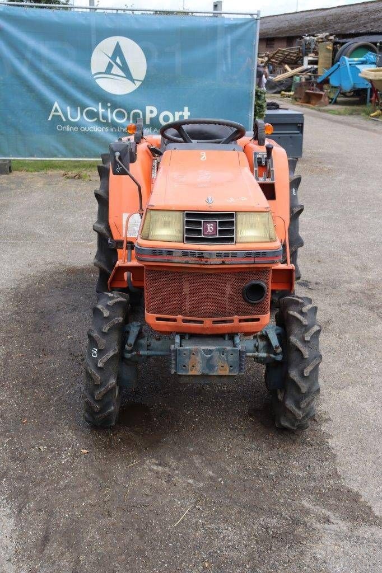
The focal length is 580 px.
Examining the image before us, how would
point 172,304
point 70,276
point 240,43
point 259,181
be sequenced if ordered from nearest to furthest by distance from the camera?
point 172,304 < point 259,181 < point 70,276 < point 240,43

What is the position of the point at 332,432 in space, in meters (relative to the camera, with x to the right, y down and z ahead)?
(0.87, 0.90, 3.58)

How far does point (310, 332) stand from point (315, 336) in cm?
5

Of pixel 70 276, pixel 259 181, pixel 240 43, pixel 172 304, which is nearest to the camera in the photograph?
pixel 172 304

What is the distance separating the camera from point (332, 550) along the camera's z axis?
2.70 meters

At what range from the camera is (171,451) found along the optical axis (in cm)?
337

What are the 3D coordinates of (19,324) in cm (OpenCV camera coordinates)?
(-145, 32, 492)

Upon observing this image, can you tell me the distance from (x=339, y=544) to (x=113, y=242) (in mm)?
2689

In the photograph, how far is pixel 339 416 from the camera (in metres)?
3.74

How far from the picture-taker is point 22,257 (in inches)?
255

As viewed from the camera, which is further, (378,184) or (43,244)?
(378,184)

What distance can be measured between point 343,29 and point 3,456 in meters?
36.9

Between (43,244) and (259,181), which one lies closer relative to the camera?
(259,181)

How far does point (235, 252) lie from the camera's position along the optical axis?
116 inches

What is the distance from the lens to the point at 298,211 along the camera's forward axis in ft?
16.0

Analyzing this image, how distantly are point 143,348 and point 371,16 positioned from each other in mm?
36892

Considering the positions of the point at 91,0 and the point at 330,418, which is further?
the point at 91,0

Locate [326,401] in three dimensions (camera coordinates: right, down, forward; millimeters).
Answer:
(911, 772, 3895)

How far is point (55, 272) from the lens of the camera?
20.0 ft

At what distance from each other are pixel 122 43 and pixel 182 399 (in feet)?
24.0

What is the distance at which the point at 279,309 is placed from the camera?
3.70 meters

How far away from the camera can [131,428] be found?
358 cm

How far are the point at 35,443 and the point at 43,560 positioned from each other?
89cm
